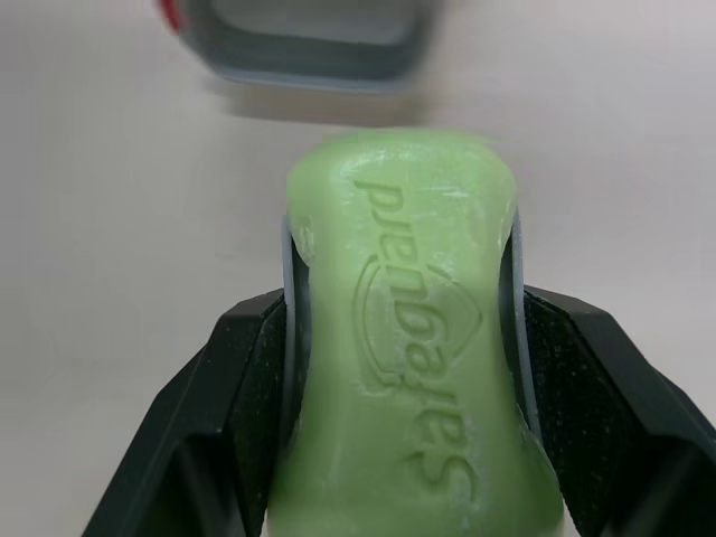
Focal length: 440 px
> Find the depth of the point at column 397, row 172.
around 0.08 meters
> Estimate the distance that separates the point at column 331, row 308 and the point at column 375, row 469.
around 0.03 meters
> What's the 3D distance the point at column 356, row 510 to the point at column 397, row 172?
around 0.06 meters
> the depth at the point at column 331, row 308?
around 0.08 meters
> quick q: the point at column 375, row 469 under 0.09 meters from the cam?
yep
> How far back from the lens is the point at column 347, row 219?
around 0.08 meters
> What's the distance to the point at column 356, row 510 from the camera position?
around 0.07 meters
